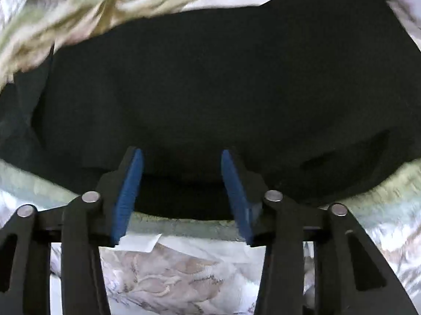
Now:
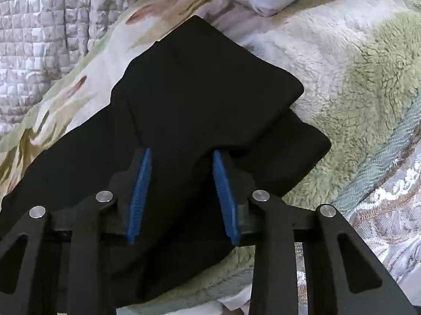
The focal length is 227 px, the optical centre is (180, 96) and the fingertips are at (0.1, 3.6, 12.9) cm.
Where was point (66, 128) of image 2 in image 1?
[185, 6]
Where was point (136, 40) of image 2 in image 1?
out of view
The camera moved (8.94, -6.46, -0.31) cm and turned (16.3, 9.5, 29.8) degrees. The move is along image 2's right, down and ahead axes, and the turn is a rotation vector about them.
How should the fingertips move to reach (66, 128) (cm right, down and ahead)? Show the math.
In image 1: (185, 6)
Lens distortion: too large to triangulate
Depth: about 30.8 cm
Right of the camera: about -17.0 cm
Down from the camera: about 4.9 cm
Offset = (right, down, depth) - fingertips = (-17.0, 4.9, 30.8) - (0.1, 3.6, 12.9) = (-17.1, 1.3, 17.9) cm
Would closing now pinch that exact spot? no
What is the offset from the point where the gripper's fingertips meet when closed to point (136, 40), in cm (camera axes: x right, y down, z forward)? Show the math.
In image 1: out of view, so can't triangulate
Depth: about 31.1 cm
Right of the camera: about -6.2 cm
Down from the camera: about -7.9 cm
Offset = (right, down, depth) - fingertips = (-6.2, -7.9, 31.1) - (0.1, 3.6, 12.9) = (-6.3, -11.5, 18.2) cm
Would closing now pinch that exact spot? no
